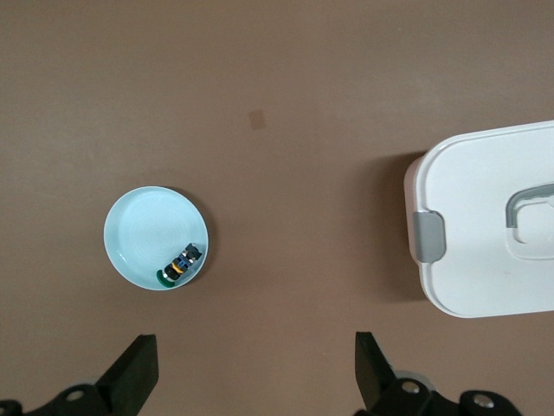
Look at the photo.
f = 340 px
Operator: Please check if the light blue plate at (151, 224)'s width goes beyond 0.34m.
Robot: no
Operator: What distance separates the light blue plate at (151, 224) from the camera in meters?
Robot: 0.592m
